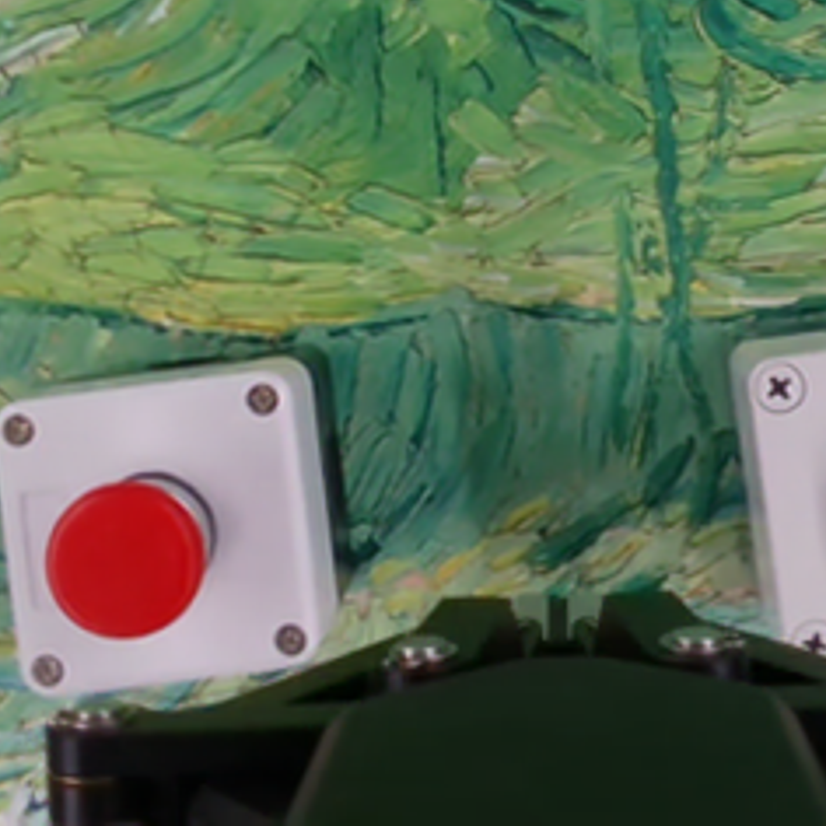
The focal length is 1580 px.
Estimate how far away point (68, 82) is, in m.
0.443
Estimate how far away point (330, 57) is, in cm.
44.3
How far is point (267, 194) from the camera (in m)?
0.443
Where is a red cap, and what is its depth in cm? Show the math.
Pixel: (124, 561)
Edge pixels: (70, 615), (183, 502)
Size in pixels = sqrt((183 - 70)^2 + (615 - 502)^2) = 160 px
True size: about 3.5 cm
Distance = focal length * true size / size in pixels = 1580 * 3.5 / 160 = 34.6 cm
